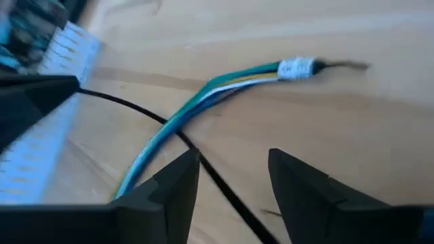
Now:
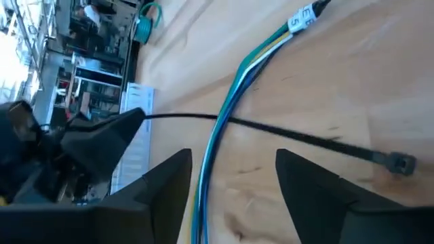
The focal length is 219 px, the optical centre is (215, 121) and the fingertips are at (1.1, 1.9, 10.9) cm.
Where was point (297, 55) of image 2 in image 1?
[276, 104]
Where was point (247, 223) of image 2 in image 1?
out of view
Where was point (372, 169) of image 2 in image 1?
out of view
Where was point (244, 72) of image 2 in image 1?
[211, 88]
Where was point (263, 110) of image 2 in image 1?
[219, 142]
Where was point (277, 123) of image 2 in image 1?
[220, 167]
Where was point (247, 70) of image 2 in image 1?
[216, 88]
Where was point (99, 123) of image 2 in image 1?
[12, 79]
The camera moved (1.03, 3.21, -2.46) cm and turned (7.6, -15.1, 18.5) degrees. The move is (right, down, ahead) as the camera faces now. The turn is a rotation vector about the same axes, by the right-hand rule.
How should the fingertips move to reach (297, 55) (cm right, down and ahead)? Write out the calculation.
Match in image 1: (276, 104)
Lens distortion: small
Without the rotation = (276, 104) rotated by (-7.6, 15.1, -18.5) degrees = (338, 102)
Shift in y = 102 − 55 = 47 px
Pixels from centre = 102 − 121 = -19 px
Depth = (focal length × move down − pixels from centre × move ahead) ÷ shift = (219 × 3.21 − (-19) × (-2.46)) ÷ 47 = (702.99 − 46.74) ÷ 47 = 656.25 ÷ 47 = 14.0 cm
Right of the camera = (x − centre x) × depth ÷ focal length = (297 − 215) × 14.0 ÷ 219 = 5.2 cm
Down from the camera = (y − centre y) × depth ÷ focal length = (55 − 121) × 14.0 ÷ 219 = -4.2 cm
From the fingertips = (right, down, depth) − fingertips = (5.2, -4.2, 14.0) − (1.1, 1.9, 10.9) = (4.1, -6.1, 3.1) cm
Would closing now pinch that exact spot? no
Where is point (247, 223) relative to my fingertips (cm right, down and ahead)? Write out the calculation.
Match in image 1: out of view, so can't triangulate
Depth ≈ 15.2 cm
Right of the camera = (x − centre x) × depth ÷ focal length = (247 − 215) × 15.2 ÷ 219 = 2.2 cm
Down from the camera = (y − centre y) × depth ÷ focal length = (223 − 121) × 15.2 ÷ 219 = 7.1 cm
From the fingertips = (right, down, depth) − fingertips = (2.2, 7.1, 15.2) − (1.1, 1.9, 10.9) = (1.1, 5.2, 4.3) cm
Would closing now pinch that exact spot? no
